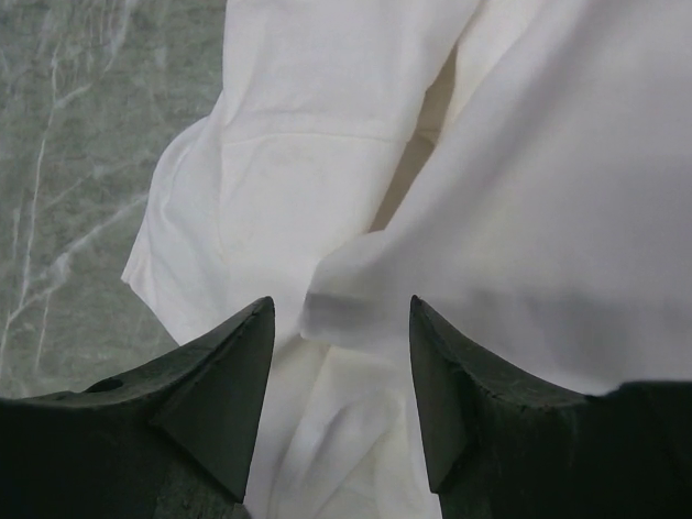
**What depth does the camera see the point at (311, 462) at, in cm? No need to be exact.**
Around 24 centimeters.

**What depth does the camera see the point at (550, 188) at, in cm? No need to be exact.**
Around 17 centimeters.

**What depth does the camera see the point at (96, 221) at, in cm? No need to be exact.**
Around 25 centimeters.

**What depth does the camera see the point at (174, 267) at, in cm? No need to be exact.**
Around 23 centimeters.

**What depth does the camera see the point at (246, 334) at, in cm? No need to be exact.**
Around 11 centimeters.

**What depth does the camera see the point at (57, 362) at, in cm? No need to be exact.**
Around 28 centimeters.

